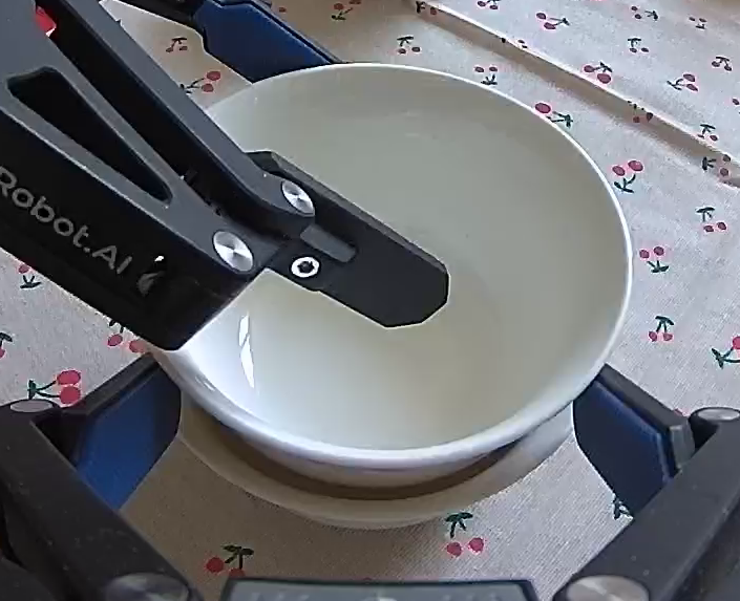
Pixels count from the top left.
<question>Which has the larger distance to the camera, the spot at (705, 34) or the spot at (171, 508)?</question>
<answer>the spot at (705, 34)</answer>
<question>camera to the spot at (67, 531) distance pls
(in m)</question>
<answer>0.069 m</answer>
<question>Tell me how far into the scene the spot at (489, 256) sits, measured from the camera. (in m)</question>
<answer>0.179 m</answer>
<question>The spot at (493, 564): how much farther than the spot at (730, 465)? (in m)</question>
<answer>0.119 m</answer>
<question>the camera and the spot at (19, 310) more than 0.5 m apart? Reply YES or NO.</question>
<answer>NO</answer>
